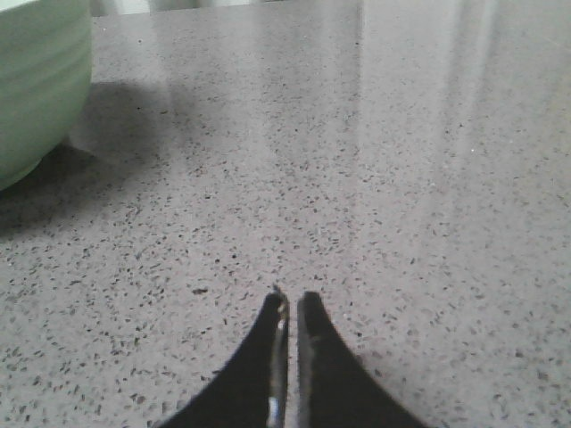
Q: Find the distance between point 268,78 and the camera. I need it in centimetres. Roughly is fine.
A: The camera is 36 centimetres from point 268,78.
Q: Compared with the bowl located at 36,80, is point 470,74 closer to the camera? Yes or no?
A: No
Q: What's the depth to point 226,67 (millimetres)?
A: Close to 390 millimetres.
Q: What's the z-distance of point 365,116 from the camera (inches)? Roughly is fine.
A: 12 inches.
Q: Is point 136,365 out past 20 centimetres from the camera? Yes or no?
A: No
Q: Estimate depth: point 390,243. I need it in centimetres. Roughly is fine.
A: The depth is 19 centimetres.
